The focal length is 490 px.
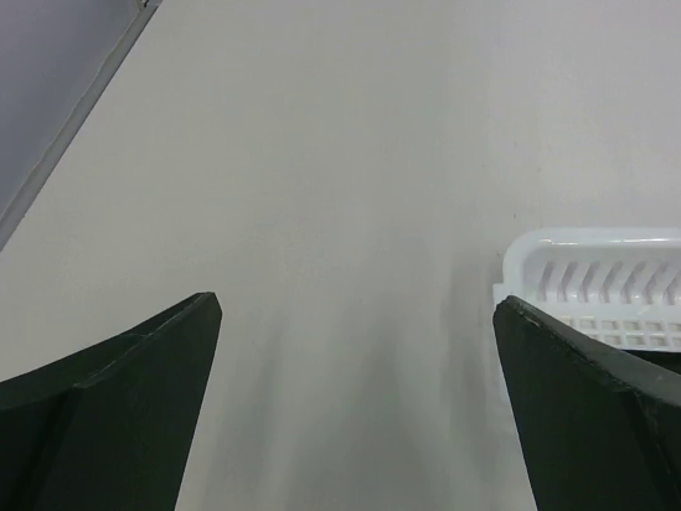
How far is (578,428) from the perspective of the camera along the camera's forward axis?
92mm

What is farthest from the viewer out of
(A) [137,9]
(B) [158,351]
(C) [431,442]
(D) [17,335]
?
(A) [137,9]

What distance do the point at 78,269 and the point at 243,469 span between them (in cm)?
15.6

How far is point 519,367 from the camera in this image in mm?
127

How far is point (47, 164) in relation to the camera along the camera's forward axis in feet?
1.194

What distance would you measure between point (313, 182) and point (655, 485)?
24.8 cm

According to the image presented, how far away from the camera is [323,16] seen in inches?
15.37

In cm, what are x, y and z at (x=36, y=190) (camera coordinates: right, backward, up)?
(-21.7, -34.6, 4.7)

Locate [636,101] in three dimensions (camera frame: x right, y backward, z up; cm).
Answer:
(18.8, -29.9, 9.8)

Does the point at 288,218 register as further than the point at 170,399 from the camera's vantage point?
Yes

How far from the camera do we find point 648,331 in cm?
21.7

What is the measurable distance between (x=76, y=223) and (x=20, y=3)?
0.197 m

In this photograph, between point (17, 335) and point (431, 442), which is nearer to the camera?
point (431, 442)

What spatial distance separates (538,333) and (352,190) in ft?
0.619

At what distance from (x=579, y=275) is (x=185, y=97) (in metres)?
0.291

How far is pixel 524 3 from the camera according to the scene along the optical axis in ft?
1.207

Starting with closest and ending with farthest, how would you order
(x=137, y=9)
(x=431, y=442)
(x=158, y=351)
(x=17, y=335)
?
(x=158, y=351) → (x=431, y=442) → (x=17, y=335) → (x=137, y=9)

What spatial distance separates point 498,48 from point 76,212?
1.011 feet

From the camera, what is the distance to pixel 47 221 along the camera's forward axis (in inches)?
12.08

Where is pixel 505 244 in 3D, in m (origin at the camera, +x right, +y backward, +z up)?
(0.088, -0.256, 0.006)

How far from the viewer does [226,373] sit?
0.778 feet

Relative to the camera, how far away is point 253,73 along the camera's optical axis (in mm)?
361

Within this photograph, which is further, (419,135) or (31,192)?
(31,192)
